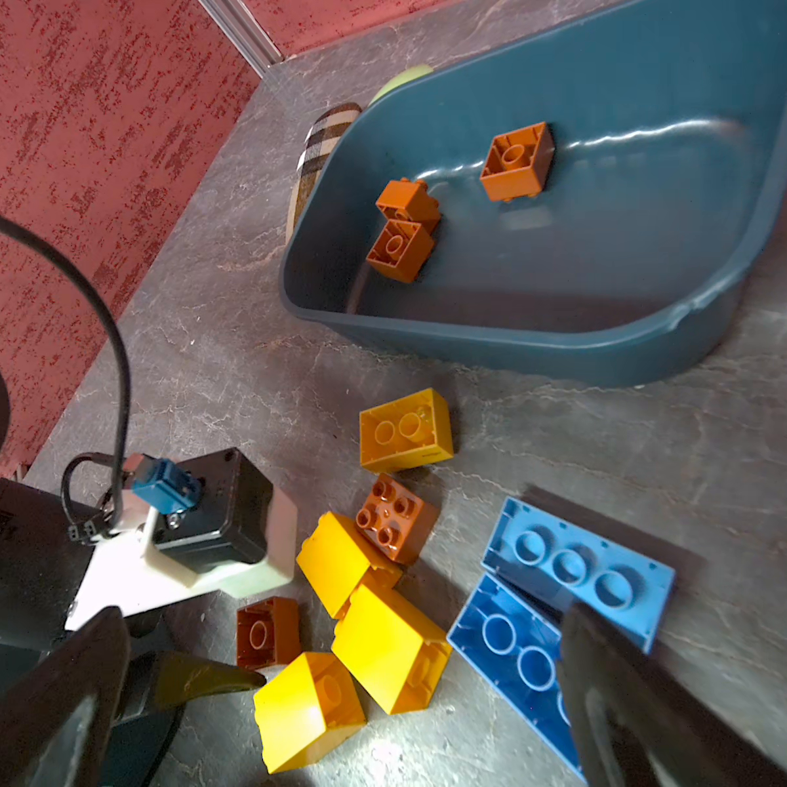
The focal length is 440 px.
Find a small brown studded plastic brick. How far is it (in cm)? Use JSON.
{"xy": [393, 517], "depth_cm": 22.6}
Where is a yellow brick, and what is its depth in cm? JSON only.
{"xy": [337, 559], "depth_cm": 22.4}
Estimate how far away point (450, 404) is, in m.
0.254
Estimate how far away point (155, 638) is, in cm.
30.6
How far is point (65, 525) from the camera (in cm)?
19.0
